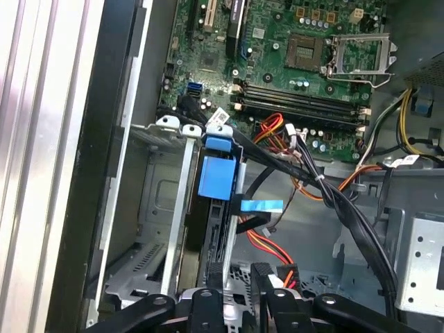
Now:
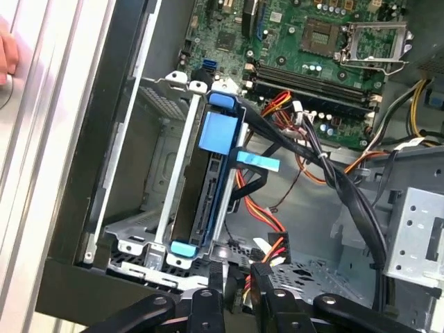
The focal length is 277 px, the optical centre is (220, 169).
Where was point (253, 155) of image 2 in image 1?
[256, 201]
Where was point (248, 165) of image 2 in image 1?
[252, 212]
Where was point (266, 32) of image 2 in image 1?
[250, 50]
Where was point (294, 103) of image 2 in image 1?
[287, 126]
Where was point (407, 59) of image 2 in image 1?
[393, 71]
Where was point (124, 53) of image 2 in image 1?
[110, 104]
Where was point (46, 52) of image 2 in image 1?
[17, 83]
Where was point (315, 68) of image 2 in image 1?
[302, 84]
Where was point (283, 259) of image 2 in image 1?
hidden
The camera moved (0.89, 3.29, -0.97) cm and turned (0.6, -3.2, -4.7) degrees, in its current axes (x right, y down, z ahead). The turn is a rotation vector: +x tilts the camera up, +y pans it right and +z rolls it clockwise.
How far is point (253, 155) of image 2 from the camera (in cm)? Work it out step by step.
In image 1: (256, 201)
Lens distortion: small
With the camera's turn undone = (256, 201) rotated by (-0.6, 3.2, 4.7) degrees = (269, 208)
Shift in y = 208 − 155 = 53 px
Pixels from centre = 208 − 169 = 39 px
Depth = (focal length × move down − pixels from centre × move ahead) ÷ shift = (277 × 3.29 − 39 × (-0.97)) ÷ 53 = (911.33 − (-37.83)) ÷ 53 = 949.16 ÷ 53 = 17.9 cm
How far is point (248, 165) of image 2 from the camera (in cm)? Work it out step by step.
In image 1: (252, 212)
Lens distortion: small
With the camera's turn undone = (252, 212) rotated by (-0.6, 3.2, 4.7) degrees = (264, 218)
Shift in y = 218 − 165 = 53 px
Pixels from centre = 218 − 169 = 49 px
Depth = (focal length × move down − pixels from centre × move ahead) ÷ shift = (277 × 3.29 − 49 × (-0.97)) ÷ 53 = (911.33 − (-47.53)) ÷ 53 = 958.86 ÷ 53 = 18.1 cm
